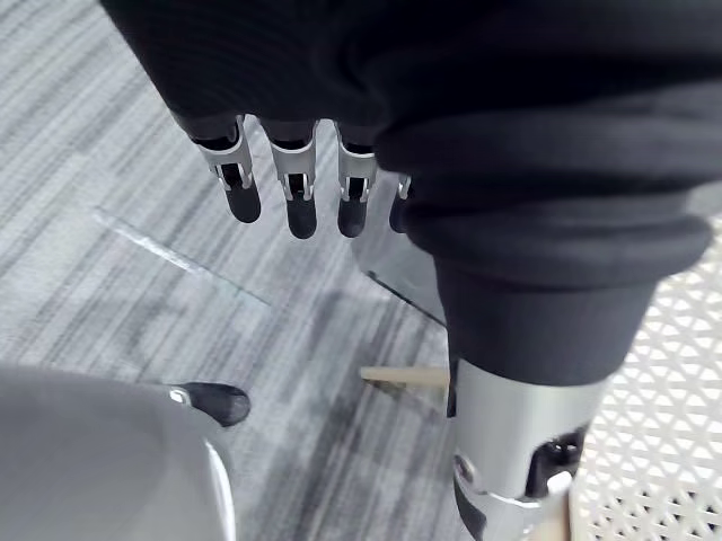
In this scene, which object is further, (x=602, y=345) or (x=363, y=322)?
(x=363, y=322)

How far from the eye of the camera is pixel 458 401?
78 mm

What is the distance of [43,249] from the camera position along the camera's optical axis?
505 mm

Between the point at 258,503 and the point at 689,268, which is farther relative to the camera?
the point at 258,503

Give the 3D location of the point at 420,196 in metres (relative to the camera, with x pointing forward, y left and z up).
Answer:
(0.061, -0.009, 0.015)

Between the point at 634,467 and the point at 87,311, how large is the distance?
0.666 meters

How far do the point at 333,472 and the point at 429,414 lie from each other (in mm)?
209

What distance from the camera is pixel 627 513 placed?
229mm

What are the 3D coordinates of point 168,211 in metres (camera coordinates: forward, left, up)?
(0.580, 0.341, 0.118)

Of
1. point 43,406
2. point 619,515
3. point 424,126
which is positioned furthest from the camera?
point 619,515

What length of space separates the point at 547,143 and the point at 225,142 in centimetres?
11.2

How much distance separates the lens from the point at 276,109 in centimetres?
7.4

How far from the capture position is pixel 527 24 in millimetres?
37

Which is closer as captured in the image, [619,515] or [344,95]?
[344,95]

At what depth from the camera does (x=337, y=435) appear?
0.588 m

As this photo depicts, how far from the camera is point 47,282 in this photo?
1.626 feet

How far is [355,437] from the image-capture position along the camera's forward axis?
1.965ft

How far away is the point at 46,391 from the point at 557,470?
0.245 meters

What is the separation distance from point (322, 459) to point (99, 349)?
37.8 centimetres

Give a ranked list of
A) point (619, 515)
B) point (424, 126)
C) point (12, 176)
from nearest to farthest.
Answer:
point (424, 126) < point (619, 515) < point (12, 176)

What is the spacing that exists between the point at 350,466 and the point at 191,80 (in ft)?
2.062

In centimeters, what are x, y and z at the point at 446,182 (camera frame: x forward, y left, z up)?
(5.5, -1.3, 1.6)

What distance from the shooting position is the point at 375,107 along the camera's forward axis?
0.065m
